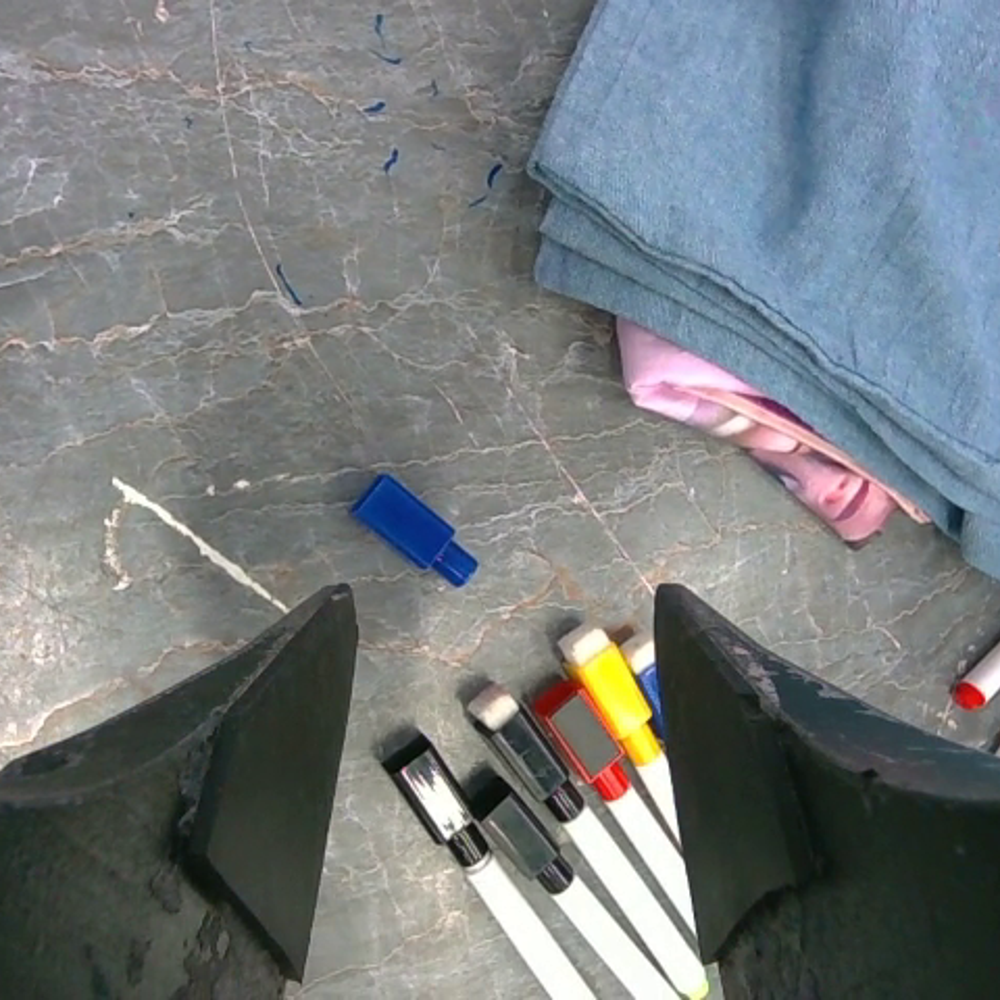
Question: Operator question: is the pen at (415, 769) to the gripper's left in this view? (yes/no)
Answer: yes

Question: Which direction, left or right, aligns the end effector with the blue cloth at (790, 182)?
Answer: My answer: right.

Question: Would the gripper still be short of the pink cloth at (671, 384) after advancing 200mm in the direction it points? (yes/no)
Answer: no

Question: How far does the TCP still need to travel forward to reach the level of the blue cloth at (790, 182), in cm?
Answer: About 11.2cm along the axis.

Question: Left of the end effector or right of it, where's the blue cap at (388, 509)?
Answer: Going by the photo, left.

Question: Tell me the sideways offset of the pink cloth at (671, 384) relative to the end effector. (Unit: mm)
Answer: About 44mm to the right.

